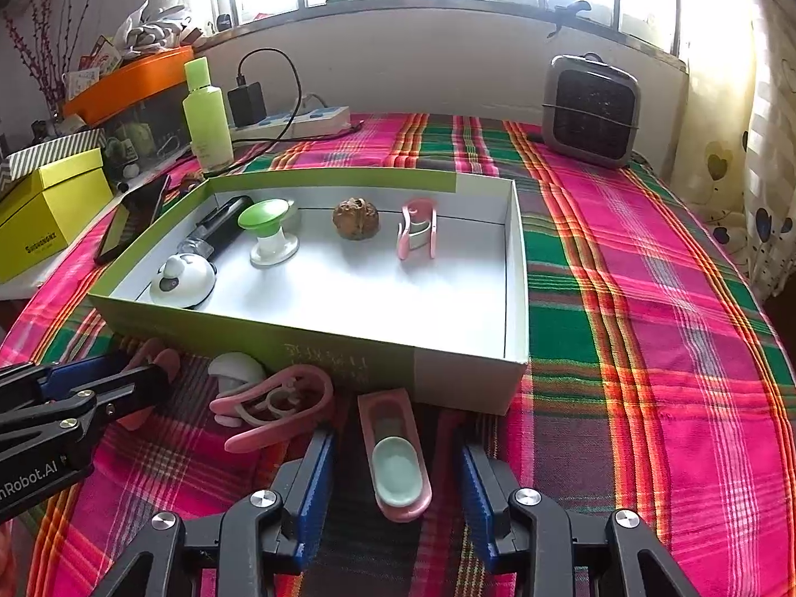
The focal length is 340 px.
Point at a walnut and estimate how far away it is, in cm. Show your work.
Location: (354, 218)
Endpoints: (332, 218), (378, 218)
Span in pixels = 378 - 332 = 46 px
Physical span ≈ 2.8 cm
Depth = focal length * physical span / span in pixels = 340 * 2.8 / 46 = 20.7 cm
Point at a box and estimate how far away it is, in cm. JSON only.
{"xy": [438, 328], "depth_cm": 16.1}
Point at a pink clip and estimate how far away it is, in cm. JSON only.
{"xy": [298, 384], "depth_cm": 12.8}
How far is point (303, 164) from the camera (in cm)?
31.4
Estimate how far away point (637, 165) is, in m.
0.347
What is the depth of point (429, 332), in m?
0.161
